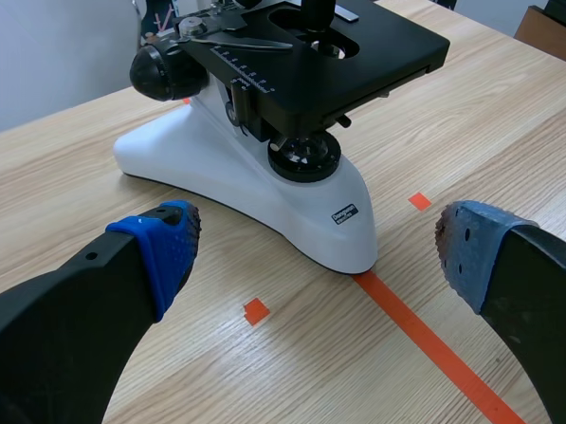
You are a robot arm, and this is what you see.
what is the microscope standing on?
a light wooden tabletop

Tell me how far it is between the cardboard box near (551, 29) and the spot at (336, 205). Round it.
Approx. 0.81 m.

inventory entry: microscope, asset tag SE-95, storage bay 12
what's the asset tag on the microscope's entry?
SE-95

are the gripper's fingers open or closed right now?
open

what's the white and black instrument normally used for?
it's used to look at tiny things up close.

How much distance separates the camera from the spot at (467, 65)? Round it.
Approx. 0.59 m.

Find which of the cardboard box near (551, 29) and the spot at (315, 29) lies farther from the camera.
The cardboard box near (551, 29).

For this image, determine the depth of the spot at (110, 22). Round it.
Approx. 1.38 m.

